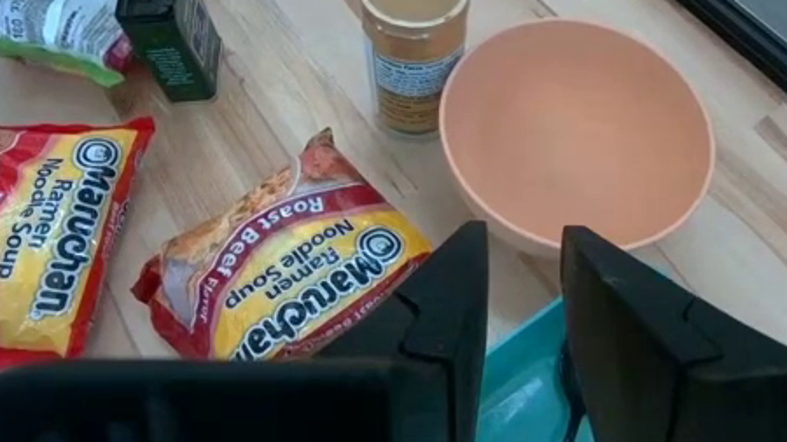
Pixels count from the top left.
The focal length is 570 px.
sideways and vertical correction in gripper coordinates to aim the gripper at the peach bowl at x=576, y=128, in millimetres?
You'd move 55 millimetres right and 61 millimetres down.
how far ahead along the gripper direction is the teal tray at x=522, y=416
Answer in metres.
It's 0.128 metres.
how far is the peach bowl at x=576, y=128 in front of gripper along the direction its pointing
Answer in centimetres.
25.6 centimetres along the approach axis.
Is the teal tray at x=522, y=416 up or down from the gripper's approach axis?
Move the gripper down.
